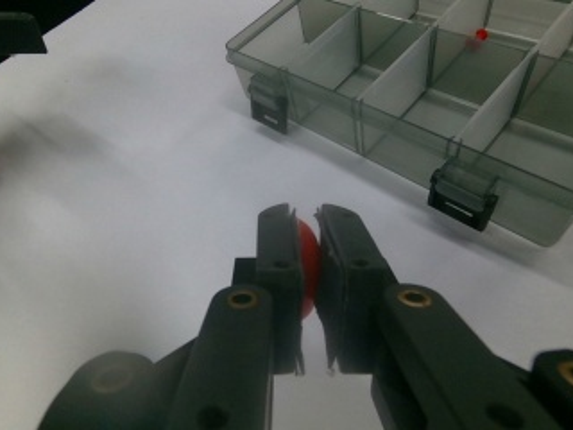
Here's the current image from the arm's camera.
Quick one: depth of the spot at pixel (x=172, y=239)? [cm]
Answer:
In this image, the depth of the spot at pixel (x=172, y=239) is roughly 21.5 centimeters.
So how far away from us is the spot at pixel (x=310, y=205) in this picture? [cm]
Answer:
From the lens, the spot at pixel (x=310, y=205) is about 20.9 centimeters away.
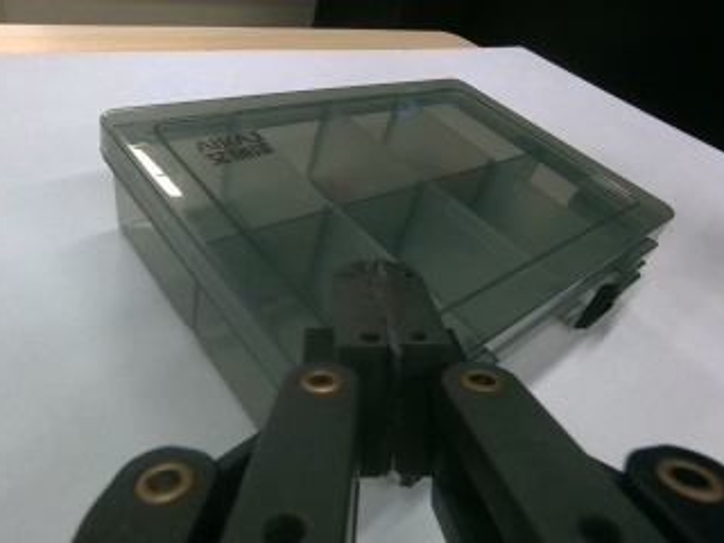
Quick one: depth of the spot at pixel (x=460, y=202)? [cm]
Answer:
In this image, the depth of the spot at pixel (x=460, y=202) is roughly 19.0 centimeters.
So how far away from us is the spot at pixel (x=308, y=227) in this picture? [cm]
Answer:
From the lens, the spot at pixel (x=308, y=227) is about 14.8 centimeters away.
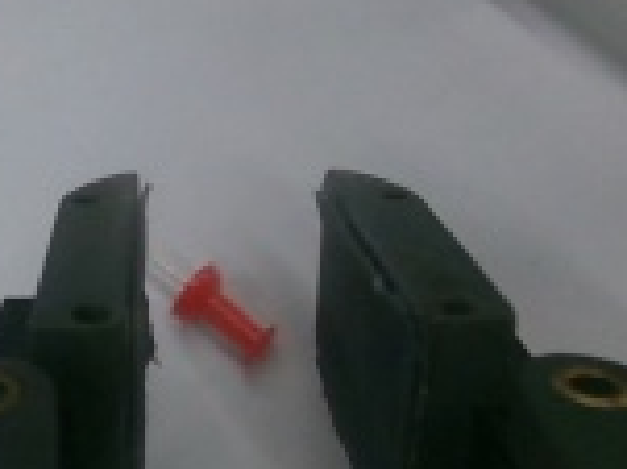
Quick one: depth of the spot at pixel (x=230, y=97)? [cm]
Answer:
In this image, the depth of the spot at pixel (x=230, y=97) is roughly 14.4 centimeters.
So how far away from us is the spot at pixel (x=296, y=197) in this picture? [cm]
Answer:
From the lens, the spot at pixel (x=296, y=197) is about 13.6 centimeters away.
